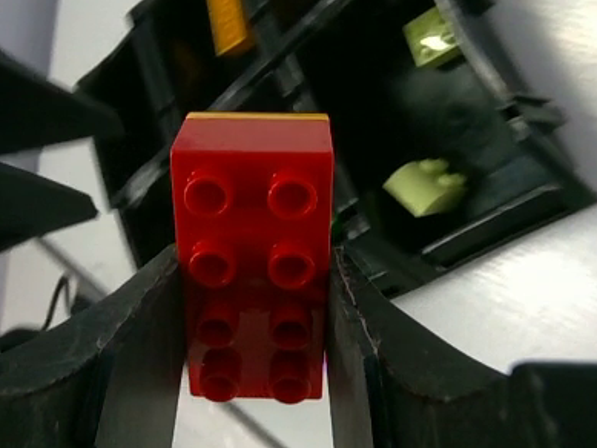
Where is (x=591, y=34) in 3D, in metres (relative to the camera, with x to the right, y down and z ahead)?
(0.170, -0.110, 0.345)

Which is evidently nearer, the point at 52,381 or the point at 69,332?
the point at 52,381

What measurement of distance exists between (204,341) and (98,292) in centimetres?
64.8

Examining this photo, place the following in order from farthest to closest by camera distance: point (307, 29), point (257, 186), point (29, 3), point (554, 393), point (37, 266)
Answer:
point (37, 266) > point (29, 3) > point (307, 29) > point (257, 186) > point (554, 393)

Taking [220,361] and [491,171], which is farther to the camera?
[491,171]

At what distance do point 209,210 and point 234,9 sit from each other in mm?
415

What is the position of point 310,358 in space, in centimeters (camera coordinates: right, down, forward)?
(0.3, 3.2, 14.5)

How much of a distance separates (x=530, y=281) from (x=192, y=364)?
0.295 meters

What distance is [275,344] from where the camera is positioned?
0.455ft

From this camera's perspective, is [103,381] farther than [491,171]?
No

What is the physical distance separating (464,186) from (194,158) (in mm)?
307

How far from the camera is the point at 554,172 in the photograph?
0.315 metres

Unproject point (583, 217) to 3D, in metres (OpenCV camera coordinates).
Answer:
(0.168, -0.004, 0.360)

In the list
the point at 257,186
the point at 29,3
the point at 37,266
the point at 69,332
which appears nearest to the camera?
the point at 69,332

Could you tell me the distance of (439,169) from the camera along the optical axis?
39.5 cm

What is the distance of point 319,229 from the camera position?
5.10 inches

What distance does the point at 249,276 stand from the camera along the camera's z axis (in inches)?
5.32

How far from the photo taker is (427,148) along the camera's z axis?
1.384ft

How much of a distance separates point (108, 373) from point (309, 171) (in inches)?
2.38

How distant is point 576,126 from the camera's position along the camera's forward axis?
357 millimetres

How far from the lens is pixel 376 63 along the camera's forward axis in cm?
44.0

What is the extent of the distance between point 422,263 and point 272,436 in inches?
10.28

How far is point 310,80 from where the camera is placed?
0.397 meters
